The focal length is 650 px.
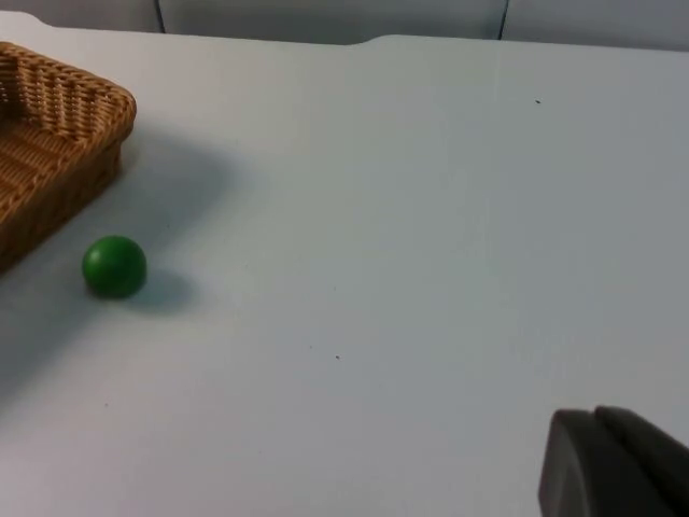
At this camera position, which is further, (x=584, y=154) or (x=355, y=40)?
(x=355, y=40)

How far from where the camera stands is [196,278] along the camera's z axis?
1.658 feet

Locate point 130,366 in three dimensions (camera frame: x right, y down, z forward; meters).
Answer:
(-0.146, 0.061, 0.453)

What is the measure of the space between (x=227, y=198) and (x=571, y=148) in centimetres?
32.1

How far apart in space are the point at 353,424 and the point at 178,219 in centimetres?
23.7

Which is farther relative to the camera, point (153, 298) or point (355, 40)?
point (355, 40)

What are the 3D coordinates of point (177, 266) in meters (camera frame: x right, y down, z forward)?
(-0.130, -0.008, 0.512)

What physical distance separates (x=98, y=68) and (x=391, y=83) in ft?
1.000

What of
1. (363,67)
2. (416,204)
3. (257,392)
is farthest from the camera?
(363,67)

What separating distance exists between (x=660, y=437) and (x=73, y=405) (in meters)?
0.402

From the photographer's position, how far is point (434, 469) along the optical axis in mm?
408

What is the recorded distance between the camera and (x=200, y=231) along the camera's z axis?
0.538 m

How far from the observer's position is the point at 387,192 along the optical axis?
0.573 meters

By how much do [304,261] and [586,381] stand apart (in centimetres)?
22.4

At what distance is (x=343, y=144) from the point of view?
2.018 feet

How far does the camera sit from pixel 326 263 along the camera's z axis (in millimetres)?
517

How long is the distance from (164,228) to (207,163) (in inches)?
3.45

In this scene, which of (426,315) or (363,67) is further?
(363,67)

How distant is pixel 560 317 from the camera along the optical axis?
19.15 inches

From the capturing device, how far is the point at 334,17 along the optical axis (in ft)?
2.590

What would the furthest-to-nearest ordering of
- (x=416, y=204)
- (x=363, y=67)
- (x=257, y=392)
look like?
(x=363, y=67)
(x=416, y=204)
(x=257, y=392)

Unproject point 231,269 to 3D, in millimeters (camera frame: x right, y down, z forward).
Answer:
(-87, -6, 511)

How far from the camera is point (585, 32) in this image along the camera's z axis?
2.584 feet
